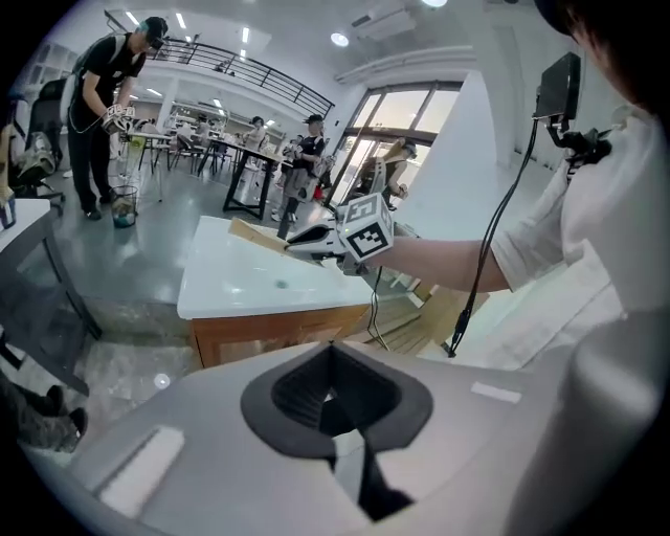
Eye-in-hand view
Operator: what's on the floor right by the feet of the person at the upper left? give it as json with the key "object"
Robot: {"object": "wastebasket"}
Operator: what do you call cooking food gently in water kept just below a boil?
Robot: simmering
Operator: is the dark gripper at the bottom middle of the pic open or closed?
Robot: it's hard to say for sure from this view whether it's open or closed.
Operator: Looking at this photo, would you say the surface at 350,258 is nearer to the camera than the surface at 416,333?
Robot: yes
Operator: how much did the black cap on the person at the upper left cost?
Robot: i can't tell what it cost from a photo.
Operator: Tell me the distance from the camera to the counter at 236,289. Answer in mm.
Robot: 320 mm
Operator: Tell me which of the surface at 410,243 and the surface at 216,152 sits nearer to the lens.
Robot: the surface at 410,243
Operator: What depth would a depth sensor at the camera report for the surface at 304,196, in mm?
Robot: 2009 mm
